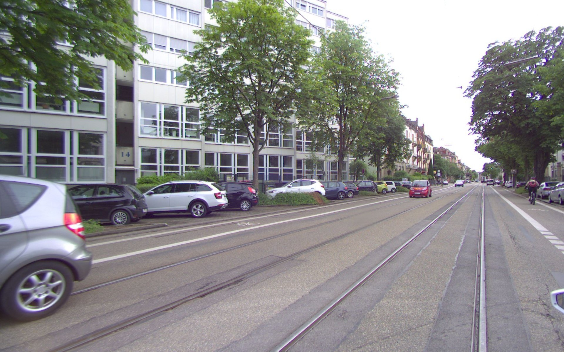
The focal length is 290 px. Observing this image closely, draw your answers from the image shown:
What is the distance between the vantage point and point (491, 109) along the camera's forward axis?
125ft

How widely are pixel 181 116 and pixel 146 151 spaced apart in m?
6.53

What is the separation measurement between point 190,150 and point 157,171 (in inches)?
224

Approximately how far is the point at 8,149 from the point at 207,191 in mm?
15329

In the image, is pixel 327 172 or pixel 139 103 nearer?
pixel 139 103

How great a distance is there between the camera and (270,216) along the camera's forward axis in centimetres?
1106

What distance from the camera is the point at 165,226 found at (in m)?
9.18

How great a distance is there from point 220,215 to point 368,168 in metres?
49.5

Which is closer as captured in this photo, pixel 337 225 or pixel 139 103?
pixel 337 225

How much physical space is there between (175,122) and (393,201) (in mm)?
19280

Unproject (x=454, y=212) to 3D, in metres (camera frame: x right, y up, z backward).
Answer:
(7.19, -1.39, -12.21)

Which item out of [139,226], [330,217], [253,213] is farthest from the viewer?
[253,213]

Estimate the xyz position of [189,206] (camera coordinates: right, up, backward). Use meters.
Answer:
(-3.96, -1.14, -12.07)

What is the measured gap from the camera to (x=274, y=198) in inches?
699

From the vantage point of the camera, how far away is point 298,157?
38.7 m

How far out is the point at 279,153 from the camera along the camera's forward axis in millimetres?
32578

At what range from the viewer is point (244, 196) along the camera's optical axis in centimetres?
1466

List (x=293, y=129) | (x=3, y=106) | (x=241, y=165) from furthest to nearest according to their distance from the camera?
(x=293, y=129)
(x=241, y=165)
(x=3, y=106)

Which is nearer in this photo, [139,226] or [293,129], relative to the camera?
[139,226]

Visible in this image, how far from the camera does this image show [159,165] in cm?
2494

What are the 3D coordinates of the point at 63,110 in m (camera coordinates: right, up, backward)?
(-12.22, 3.62, -16.03)

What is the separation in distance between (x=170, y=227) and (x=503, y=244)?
8768mm

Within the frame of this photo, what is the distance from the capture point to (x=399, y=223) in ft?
30.1
